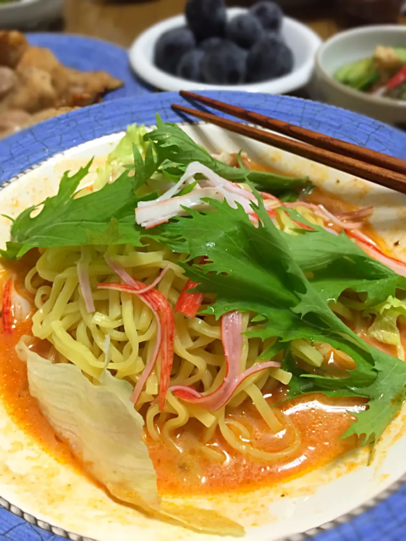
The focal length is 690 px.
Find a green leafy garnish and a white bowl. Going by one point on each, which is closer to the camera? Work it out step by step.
Green leafy garnish: at (193, 151), depth ~ 32.6 cm
White bowl: at (277, 85), depth ~ 45.4 cm
Comparison: 32.6 < 45.4
Closer: green leafy garnish
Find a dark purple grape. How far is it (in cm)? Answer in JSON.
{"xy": [268, 60], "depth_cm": 47.2}
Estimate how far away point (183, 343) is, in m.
0.298
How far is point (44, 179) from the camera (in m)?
0.343
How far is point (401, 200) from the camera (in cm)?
33.2
